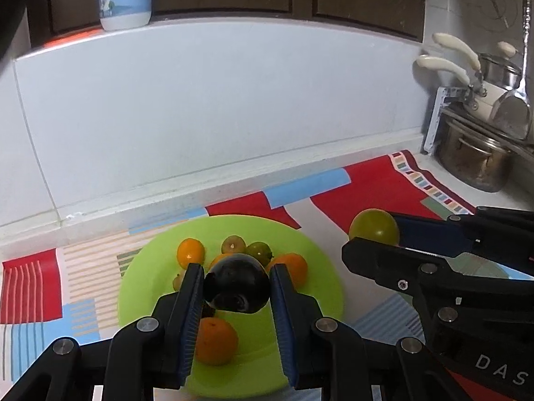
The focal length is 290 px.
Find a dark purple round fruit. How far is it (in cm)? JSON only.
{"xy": [238, 290], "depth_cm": 10.5}
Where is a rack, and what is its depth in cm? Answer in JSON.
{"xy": [436, 118], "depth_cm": 48.4}
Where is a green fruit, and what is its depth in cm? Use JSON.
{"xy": [373, 226], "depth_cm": 12.6}
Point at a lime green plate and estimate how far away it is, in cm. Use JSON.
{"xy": [147, 293], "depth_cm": 26.0}
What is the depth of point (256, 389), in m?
0.180
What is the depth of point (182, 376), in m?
0.064
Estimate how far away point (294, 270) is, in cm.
25.7
